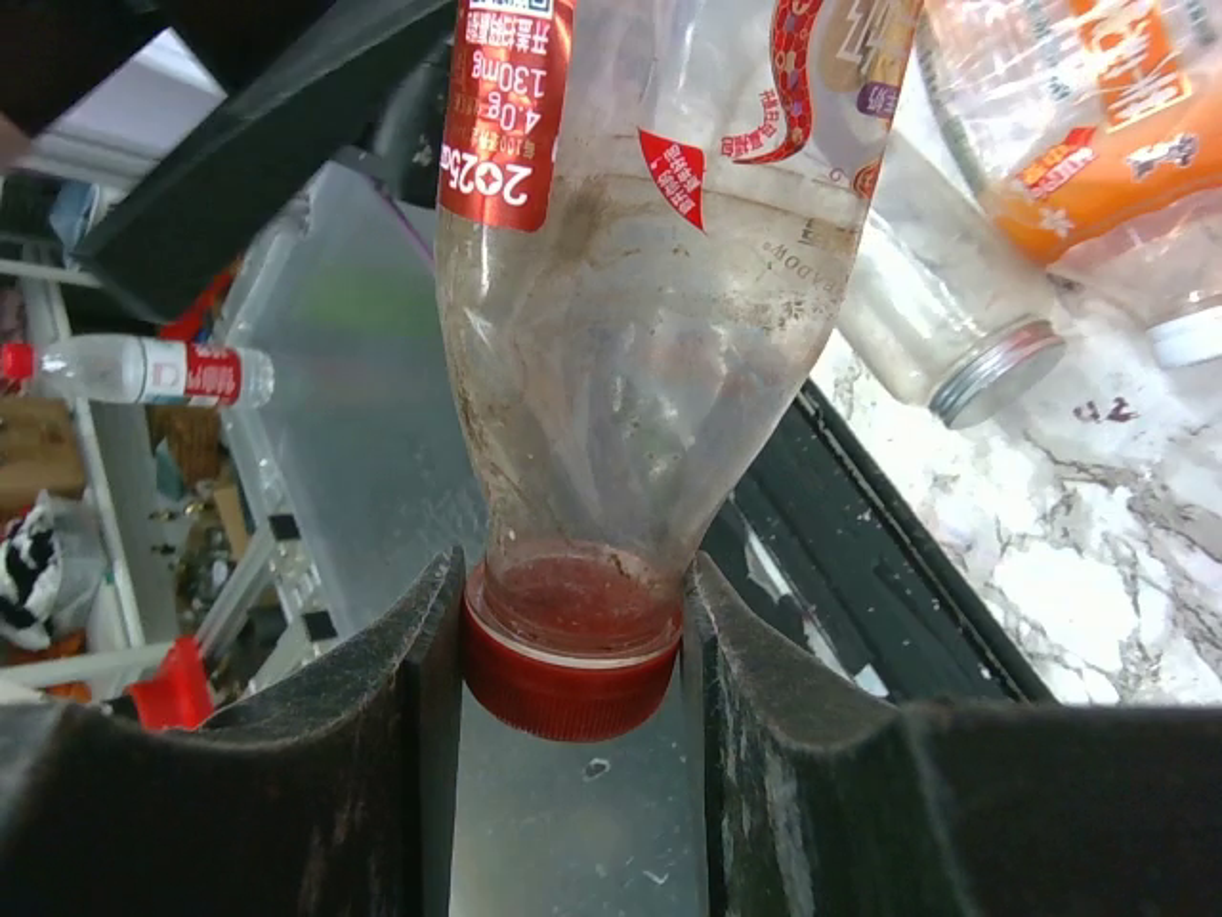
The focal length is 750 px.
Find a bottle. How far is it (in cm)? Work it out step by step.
Pixel: (100, 367)
Opposite edges: (135, 401), (137, 336)
Span in the image = sqrt((137 - 135)^2 + (401 - 336)^2) = 65 px
Physical span: about 6.3 cm
Depth = focal length * physical span / span in the image = 750 * 6.3 / 65 = 72.7 cm
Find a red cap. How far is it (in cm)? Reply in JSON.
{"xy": [545, 698], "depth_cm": 11.8}
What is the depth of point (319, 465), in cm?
74.6
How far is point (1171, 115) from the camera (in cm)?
23.3
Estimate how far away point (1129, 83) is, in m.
0.243
